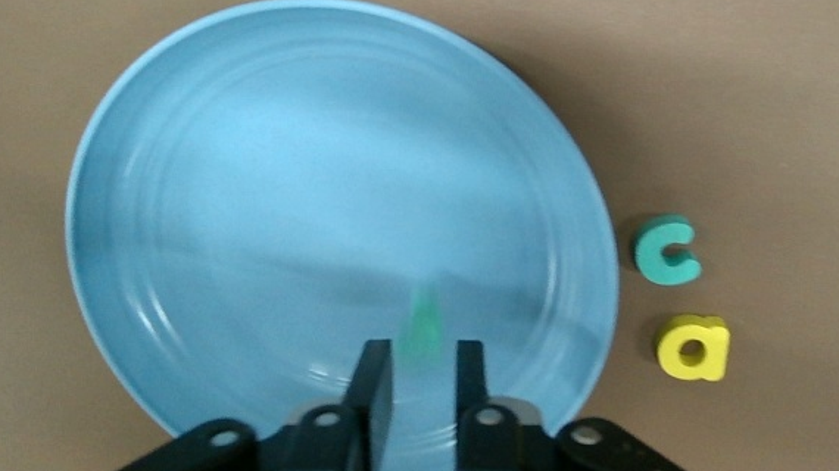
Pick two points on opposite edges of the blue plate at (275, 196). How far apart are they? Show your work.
Actual span ≈ 19.4 cm
Opposite edges: (75, 154), (614, 330)
Span in pixels = √((614 − 75)² + (330 − 154)²) = 567 px
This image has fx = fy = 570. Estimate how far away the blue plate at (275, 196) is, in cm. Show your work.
Distance from the camera = focal length × actual span / span in pixels = 570 × 19.4 / 567 = 19.5 cm
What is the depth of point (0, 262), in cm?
24.2
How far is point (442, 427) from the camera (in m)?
0.23
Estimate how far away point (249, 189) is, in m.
0.21
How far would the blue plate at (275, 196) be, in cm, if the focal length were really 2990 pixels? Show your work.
Distance from the camera = focal length × actual span / span in pixels = 2990 × 19.4 / 567 = 102.3 cm
